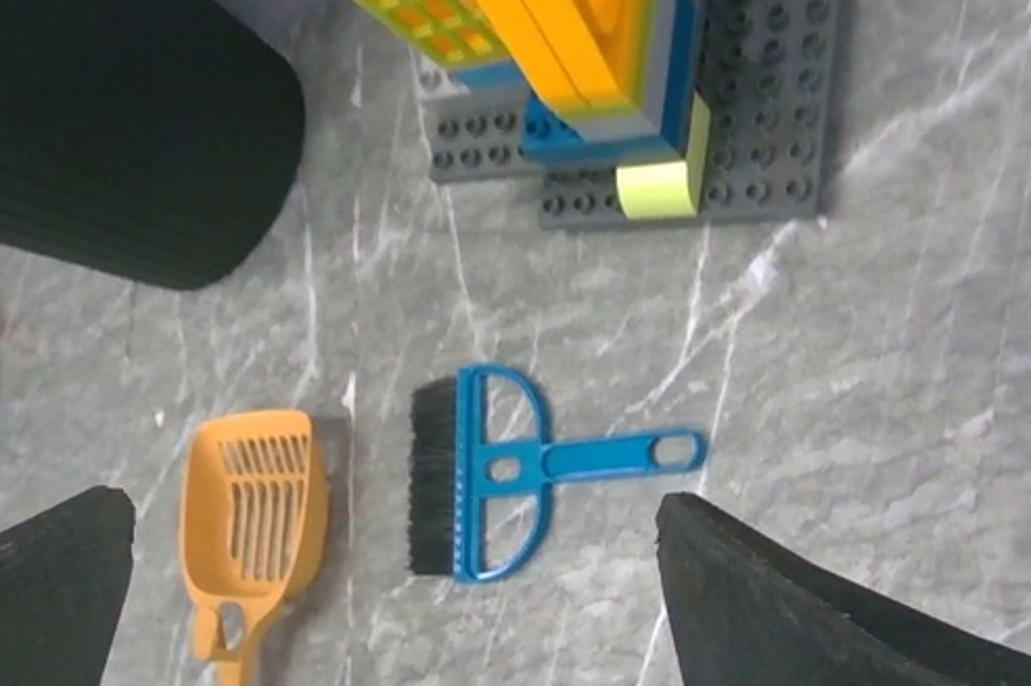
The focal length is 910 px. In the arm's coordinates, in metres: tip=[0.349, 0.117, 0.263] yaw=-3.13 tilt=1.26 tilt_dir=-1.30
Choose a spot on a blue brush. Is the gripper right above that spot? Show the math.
Blue brush: at (471, 469)
Spot straight below the gripper: (839, 605)
Offset right in the image ≈ -0.163 m
Offset up in the image ≈ 0.073 m
Image right, in the arm's axes = (cos(yaw), sin(yaw)) = (cos(-3.13), sin(-3.13)) = (-1.000, -0.012)
Image up, in the arm's axes = (-sin(yaw), cos(yaw)) = (0.012, -1.000)
Move = offset right × image right + offset up × image up = -0.163 × (-1.000, -0.012) + 0.073 × (0.012, -1.000) = (0.164, -0.071) m
New position = tip + move = (0.349, 0.117) + (0.164, -0.071) = (0.513, 0.046) m
Distance to move = √(0.164² + (-0.071)²) = 0.179 m
Lined up (within 0.02 m)? 0.179 ≥ 0.02, so no
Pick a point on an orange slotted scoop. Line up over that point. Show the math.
Orange slotted scoop: at (256, 475)
Spot straight below the gripper: (839, 605)
Offset right in the image ≈ -0.314 m
Offset up in the image ≈ 0.089 m
Image right, in the arm's axes = (cos(yaw), sin(yaw)) = (cos(-3.13), sin(-3.13)) = (-1.000, -0.012)
Image up, in the arm's axes = (-sin(yaw), cos(yaw)) = (0.012, -1.000)
Move = offset right × image right + offset up × image up = -0.314 × (-1.000, -0.012) + 0.089 × (0.012, -1.000) = (0.315, -0.085) m
New position = tip + move = (0.349, 0.117) + (0.315, -0.085) = (0.664, 0.032) m
Distance to move = √(0.315² + (-0.085)²) = 0.326 m
Lined up before moving (within 0.02 m)? 0.326 ≥ 0.02, so no
